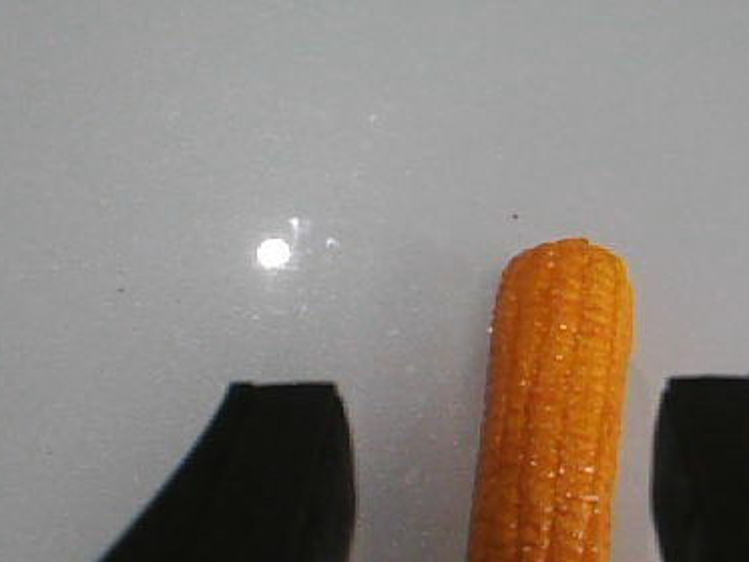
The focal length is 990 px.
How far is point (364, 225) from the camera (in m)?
0.363
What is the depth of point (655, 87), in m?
0.407
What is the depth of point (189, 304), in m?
0.342
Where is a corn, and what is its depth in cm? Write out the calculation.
Position in the image: (563, 308)
Edge pixels: (478, 458), (614, 472)
Size in the image = sqrt((614 - 478)**2 + (472 - 458)**2) = 137 px
Actual size ~ 3.8 cm
Distance from the camera = focal length * actual size / size in the image = 990 * 3.8 / 137 = 27.5 cm
